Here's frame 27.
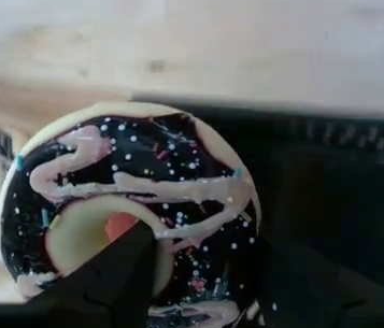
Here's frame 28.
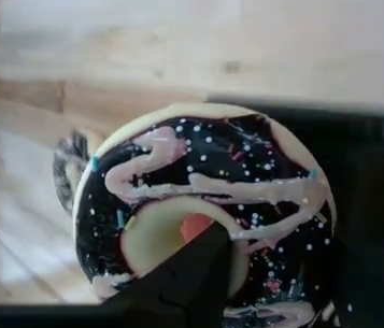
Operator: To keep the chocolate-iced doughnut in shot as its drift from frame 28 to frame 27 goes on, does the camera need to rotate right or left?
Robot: Left
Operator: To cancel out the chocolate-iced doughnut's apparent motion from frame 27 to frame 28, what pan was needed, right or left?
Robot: Right
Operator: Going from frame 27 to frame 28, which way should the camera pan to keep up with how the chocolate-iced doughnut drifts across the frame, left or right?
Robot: Right
